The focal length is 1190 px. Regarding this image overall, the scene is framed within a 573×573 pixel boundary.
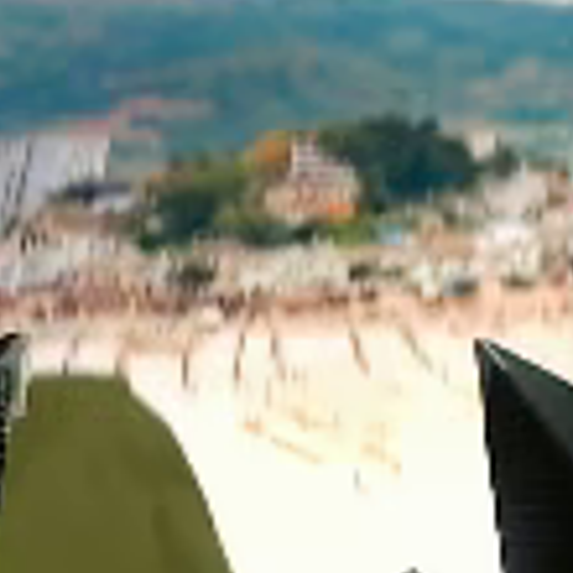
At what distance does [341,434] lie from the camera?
0.636 metres

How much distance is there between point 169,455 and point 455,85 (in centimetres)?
30.8

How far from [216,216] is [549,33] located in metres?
0.254

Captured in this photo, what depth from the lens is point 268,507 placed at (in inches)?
24.33

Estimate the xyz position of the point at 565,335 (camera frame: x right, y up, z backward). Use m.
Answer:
(0.151, -0.027, -0.654)

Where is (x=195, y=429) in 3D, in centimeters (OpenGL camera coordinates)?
(-4.9, -7.8, -64.8)

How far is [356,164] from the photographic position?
740mm

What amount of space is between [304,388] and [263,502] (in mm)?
70

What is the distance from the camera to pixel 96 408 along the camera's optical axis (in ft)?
2.147

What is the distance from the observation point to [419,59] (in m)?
0.783

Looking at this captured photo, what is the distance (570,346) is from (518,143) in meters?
0.147

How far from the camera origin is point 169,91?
2.604 feet

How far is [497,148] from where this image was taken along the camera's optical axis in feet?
2.406

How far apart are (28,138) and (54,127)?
1.9cm

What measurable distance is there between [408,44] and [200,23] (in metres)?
0.148

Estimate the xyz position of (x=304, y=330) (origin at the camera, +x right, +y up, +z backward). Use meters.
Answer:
(0.010, -0.025, -0.676)

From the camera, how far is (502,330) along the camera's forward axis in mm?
660

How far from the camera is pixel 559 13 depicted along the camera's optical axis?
2.601 feet
